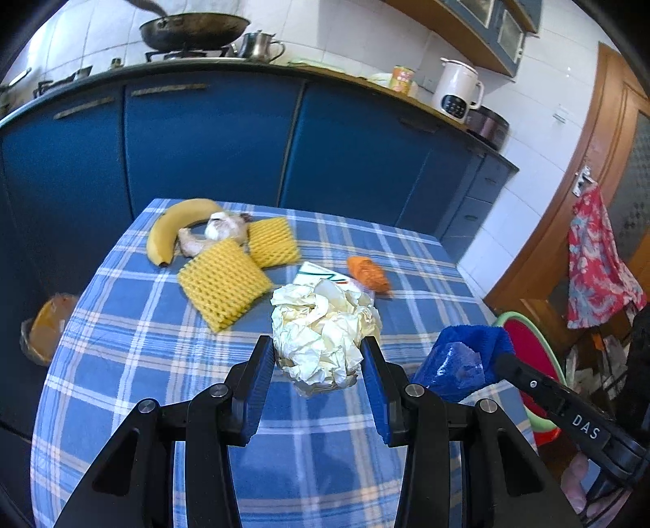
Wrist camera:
- further back: the spot at pixel (x=286, y=383) or the spot at pixel (x=149, y=401): The spot at pixel (x=286, y=383)
- depth reading for the spot at pixel (x=245, y=126): 45 centimetres
- d(the spot at pixel (x=286, y=383), the spot at pixel (x=227, y=280)): 11 centimetres
- spatial distance the spot at pixel (x=245, y=126) to the spot at pixel (x=356, y=487): 61 centimetres
- distance the spot at pixel (x=411, y=323) to the spot at pixel (x=149, y=401): 28 centimetres
- the spot at pixel (x=227, y=280) camera range: 24 centimetres
